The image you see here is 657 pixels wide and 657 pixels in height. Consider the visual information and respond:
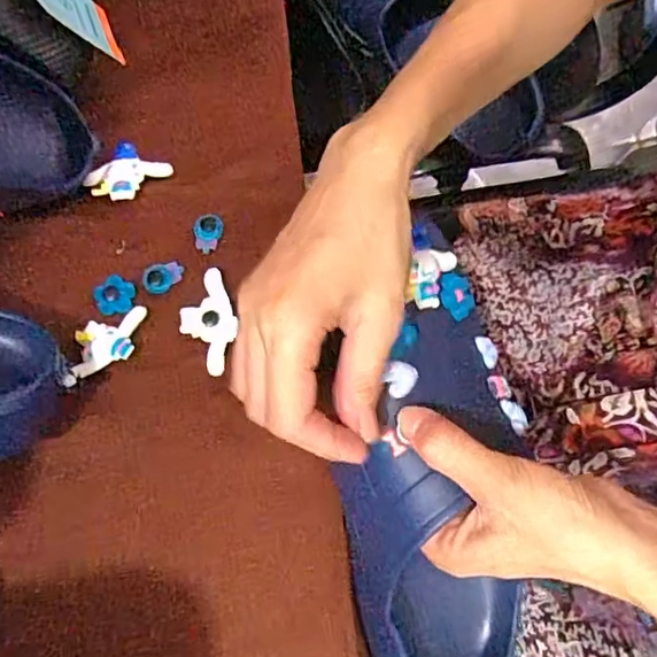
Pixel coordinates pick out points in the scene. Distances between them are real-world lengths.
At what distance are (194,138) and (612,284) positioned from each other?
29.6 cm

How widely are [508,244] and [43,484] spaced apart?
357 mm

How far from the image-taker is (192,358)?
40.2 centimetres

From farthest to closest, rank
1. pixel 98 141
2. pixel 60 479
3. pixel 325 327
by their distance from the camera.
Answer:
1. pixel 98 141
2. pixel 60 479
3. pixel 325 327

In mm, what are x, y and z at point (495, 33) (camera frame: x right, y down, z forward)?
(81, -144, 313)

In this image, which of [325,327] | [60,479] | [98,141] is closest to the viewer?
[325,327]

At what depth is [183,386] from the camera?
0.400 meters

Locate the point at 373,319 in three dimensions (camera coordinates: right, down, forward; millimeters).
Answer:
(19, -4, 271)

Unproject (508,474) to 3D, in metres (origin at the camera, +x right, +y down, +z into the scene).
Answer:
(0.075, 0.061, 0.273)

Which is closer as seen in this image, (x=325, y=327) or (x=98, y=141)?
(x=325, y=327)

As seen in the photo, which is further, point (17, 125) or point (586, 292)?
point (586, 292)

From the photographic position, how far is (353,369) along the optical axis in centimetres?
27.8

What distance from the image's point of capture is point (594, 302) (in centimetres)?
42.9

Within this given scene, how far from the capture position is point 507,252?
1.601 ft

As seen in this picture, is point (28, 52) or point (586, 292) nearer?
point (28, 52)

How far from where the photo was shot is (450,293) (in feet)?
1.142

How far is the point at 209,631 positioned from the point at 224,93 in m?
0.352

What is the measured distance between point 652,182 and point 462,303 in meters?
0.246

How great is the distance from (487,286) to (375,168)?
23.7cm

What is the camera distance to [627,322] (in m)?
0.406

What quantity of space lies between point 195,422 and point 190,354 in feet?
0.139

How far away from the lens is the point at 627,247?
0.415 metres

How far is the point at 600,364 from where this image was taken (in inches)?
16.22
